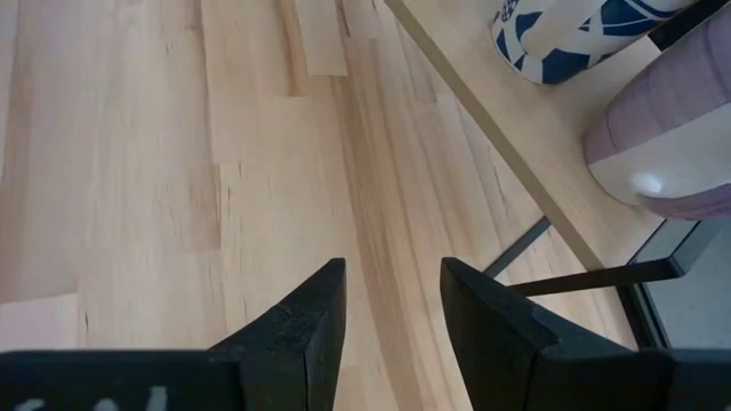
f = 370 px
I need to point straight at the mug at (556,38). How much left/right, how much up/down, in mm? Answer in a sentence. Jog 94 millimetres right and 72 millimetres up.
What is the distance between the camera and the mug at (556,38), in mm? Tell me briefly. Around 198 millimetres.
